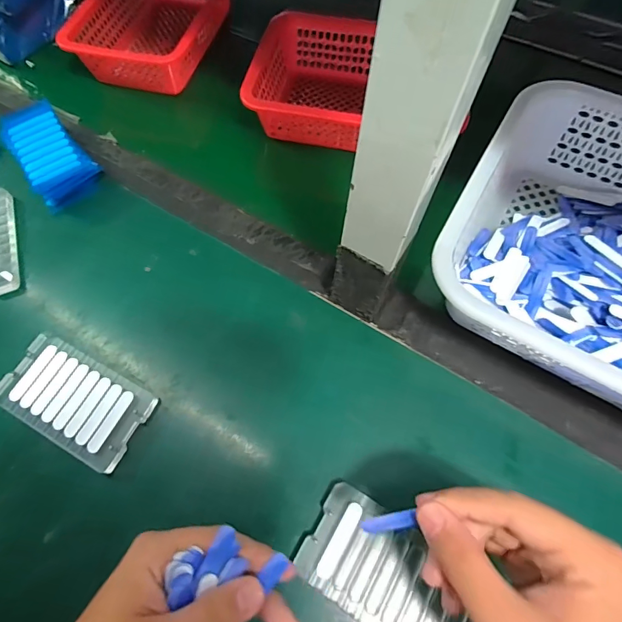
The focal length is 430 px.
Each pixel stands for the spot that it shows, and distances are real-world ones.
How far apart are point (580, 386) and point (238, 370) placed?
27.4cm

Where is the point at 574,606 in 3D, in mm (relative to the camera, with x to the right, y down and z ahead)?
(115, 129, 204)

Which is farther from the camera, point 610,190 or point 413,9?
point 610,190

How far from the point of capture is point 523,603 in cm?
20.6

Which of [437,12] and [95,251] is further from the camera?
[95,251]

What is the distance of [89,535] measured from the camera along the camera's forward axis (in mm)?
315

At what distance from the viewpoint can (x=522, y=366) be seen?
0.362m

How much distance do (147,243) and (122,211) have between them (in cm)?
5.2

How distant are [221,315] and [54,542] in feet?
0.689

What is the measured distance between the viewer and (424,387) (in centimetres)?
36.2

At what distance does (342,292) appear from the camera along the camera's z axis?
358mm

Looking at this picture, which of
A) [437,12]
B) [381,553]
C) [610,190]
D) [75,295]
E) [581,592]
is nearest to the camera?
[437,12]

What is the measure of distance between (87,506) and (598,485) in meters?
0.377

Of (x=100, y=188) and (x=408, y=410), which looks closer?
(x=408, y=410)

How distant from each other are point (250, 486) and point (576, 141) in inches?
17.07

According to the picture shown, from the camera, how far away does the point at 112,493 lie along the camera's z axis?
327 millimetres

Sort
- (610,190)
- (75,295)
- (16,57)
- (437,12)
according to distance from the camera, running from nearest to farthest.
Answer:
(437,12), (75,295), (610,190), (16,57)

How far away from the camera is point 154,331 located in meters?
0.376

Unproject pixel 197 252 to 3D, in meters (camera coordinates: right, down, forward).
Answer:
(-0.111, -0.057, 0.410)

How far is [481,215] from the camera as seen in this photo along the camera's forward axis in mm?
431

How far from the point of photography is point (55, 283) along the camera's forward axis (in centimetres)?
40.0

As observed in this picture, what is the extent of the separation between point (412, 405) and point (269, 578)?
0.170m

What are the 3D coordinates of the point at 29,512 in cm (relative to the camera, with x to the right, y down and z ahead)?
(-21.3, 15.2, 32.0)
